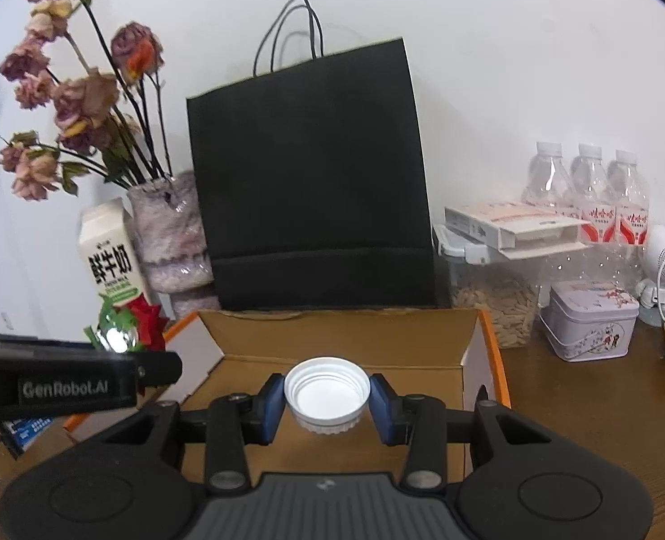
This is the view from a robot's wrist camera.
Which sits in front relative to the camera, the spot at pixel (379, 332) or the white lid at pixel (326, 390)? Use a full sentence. Of the white lid at pixel (326, 390) and the spot at pixel (379, 332), the one nearer the lens is the white lid at pixel (326, 390).
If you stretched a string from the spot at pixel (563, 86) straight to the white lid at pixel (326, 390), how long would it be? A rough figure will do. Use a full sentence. The distance from the spot at pixel (563, 86) to the white lid at pixel (326, 390) is 45cm.
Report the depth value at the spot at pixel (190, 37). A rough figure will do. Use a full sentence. The distance from the camera to the spot at pixel (190, 37) is 39cm.
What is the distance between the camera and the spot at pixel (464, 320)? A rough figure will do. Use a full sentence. The depth of the spot at pixel (464, 320) is 30cm.
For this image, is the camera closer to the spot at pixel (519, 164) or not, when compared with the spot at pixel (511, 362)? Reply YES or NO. NO
